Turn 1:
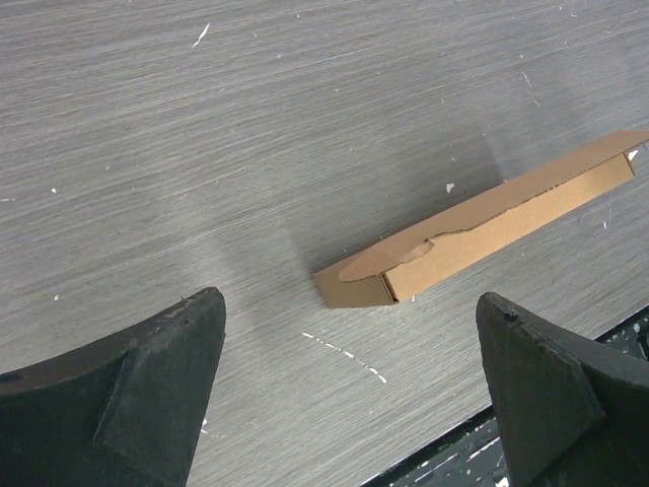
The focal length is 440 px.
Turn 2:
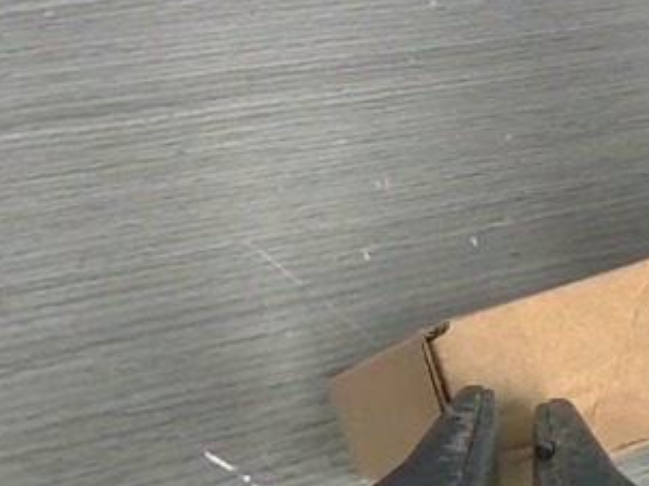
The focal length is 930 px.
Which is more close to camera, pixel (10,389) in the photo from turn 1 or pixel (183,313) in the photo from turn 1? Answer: Pixel (10,389) in the photo from turn 1
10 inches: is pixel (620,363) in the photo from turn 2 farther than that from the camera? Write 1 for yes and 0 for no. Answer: 0
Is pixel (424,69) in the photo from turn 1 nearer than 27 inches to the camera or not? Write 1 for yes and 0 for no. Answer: 1
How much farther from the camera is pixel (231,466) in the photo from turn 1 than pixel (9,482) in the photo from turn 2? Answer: 2.1 inches
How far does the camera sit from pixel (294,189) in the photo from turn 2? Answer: 11.3 inches
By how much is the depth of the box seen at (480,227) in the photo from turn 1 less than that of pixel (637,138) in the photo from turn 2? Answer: 2.7 inches
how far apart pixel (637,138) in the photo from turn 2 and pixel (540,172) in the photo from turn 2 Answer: 1.5 inches
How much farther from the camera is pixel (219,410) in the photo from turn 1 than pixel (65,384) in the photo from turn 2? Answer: 2.0 inches
